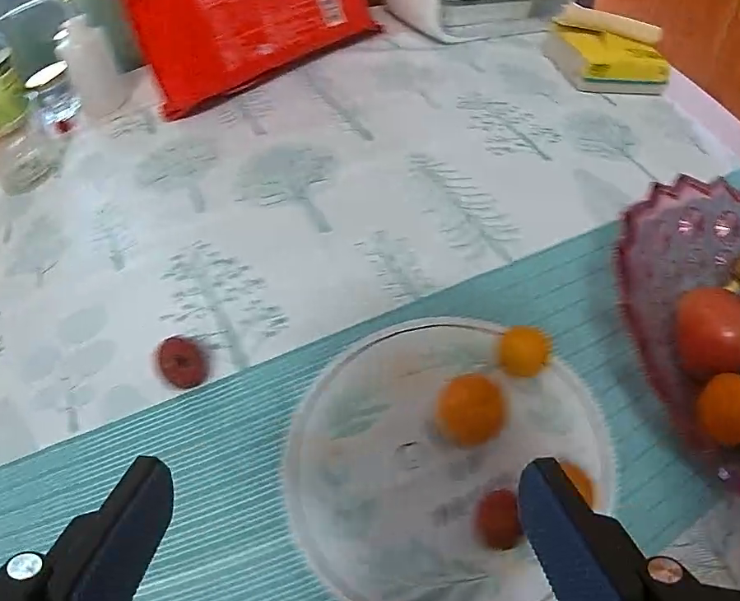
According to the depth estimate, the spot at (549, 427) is 12 inches from the camera.
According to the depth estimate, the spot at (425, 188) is 16 inches from the camera.
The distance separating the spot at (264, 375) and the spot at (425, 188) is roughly 8 inches.
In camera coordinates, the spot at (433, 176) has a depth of 17 inches.
